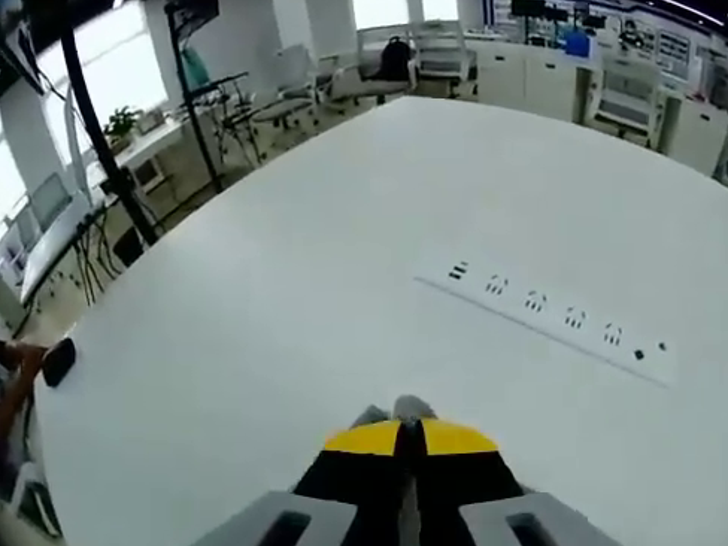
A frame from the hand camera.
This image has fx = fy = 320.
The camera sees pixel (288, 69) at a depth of 291.8 centimeters.
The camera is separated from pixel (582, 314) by 24.6 centimeters.
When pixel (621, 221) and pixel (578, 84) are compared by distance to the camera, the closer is pixel (621, 221).
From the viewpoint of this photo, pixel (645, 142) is 152.0 centimeters away.
